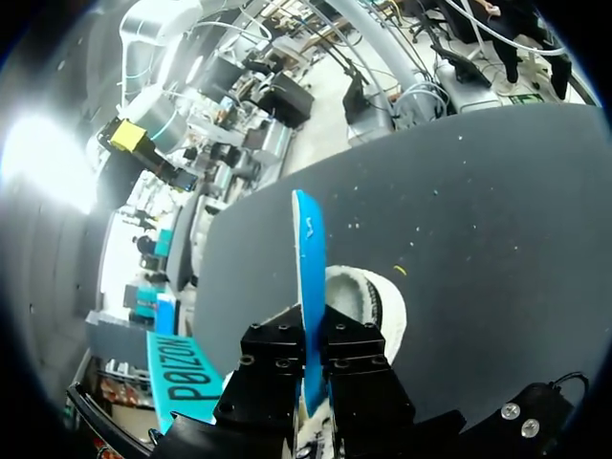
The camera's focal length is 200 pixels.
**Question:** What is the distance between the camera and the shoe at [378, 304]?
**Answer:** 4.7 inches

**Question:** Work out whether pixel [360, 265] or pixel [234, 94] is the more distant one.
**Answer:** pixel [234, 94]

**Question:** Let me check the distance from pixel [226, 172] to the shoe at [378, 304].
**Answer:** 128.8 inches

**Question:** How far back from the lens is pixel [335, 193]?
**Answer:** 9.3 inches

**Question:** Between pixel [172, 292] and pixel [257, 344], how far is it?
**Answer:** 58.9 inches

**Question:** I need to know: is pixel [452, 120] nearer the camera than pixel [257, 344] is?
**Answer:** no

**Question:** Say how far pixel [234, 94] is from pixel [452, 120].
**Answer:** 90.0 inches

